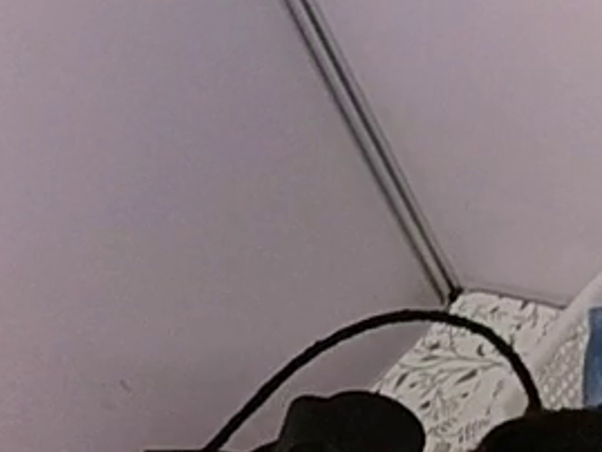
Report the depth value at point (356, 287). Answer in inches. Approximately 40.5 in
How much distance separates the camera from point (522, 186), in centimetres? Approximately 83.8 cm
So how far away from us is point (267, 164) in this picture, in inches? Approximately 36.9 in
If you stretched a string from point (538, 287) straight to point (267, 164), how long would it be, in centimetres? Approximately 37.5 cm
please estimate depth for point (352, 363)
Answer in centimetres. Approximately 102.3 cm
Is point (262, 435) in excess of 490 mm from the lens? Yes
